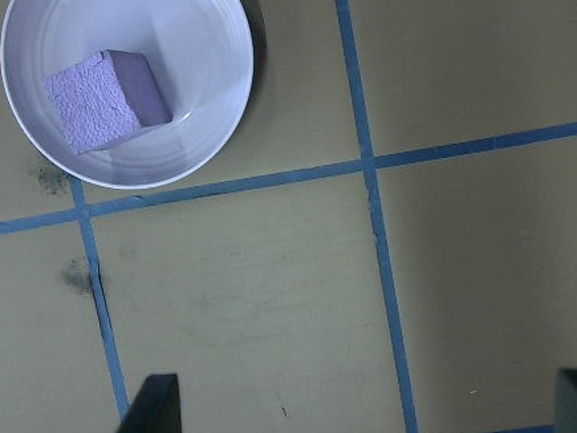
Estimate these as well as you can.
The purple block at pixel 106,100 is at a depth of 42.4 centimeters.
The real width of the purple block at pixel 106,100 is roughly 7.5 centimeters.
